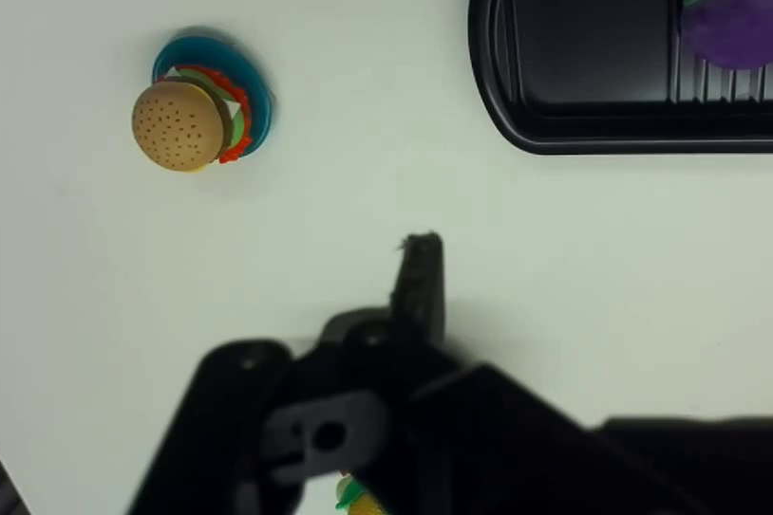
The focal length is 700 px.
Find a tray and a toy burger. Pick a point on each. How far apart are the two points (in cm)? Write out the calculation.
Tray: at (591, 21), depth ≈ 46.3 cm
Toy burger: at (179, 127), depth ≈ 49.4 cm
Gap across the image ≈ 29.6 cm
Depth gap = 49.4 - 46.3 = 3.1 cm
Straight-line distance = sqrt(gap across the image^2 + depth gap^2) = sqrt(29.6^2 + 3.1^2) = 29.8 cm
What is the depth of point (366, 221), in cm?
57.4
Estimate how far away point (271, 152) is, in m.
0.561
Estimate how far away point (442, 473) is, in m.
0.097
